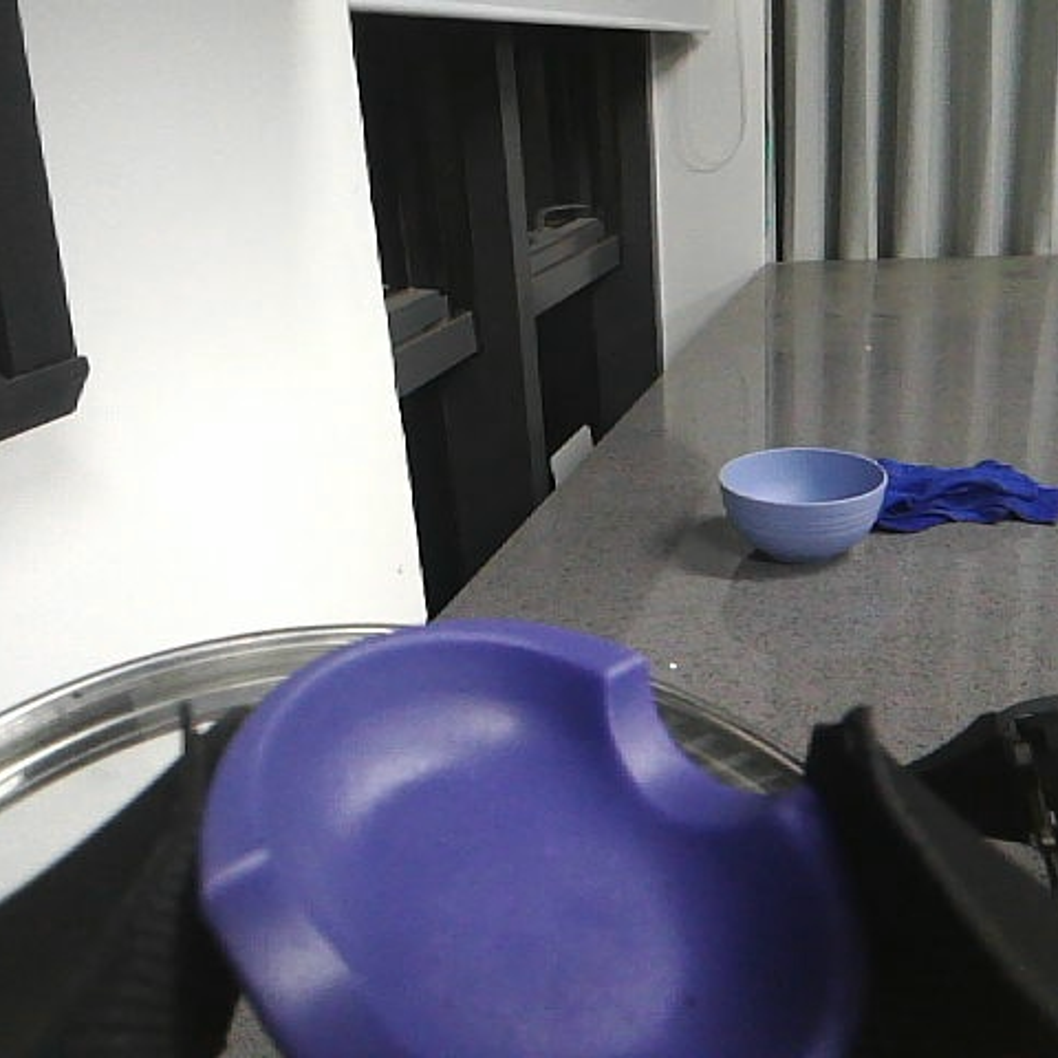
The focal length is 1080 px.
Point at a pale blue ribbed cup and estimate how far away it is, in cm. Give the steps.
Pixel: (801, 505)
Endpoints: (724, 504), (880, 504)
Size in the image = 880 - 724 = 156 px
Actual size: about 13.1 cm
Distance = focal length * actual size / size in the image = 1080 * 13.1 / 156 = 90.7 cm
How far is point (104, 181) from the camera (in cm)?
52.0
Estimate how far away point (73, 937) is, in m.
0.07
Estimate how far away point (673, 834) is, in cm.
10.8
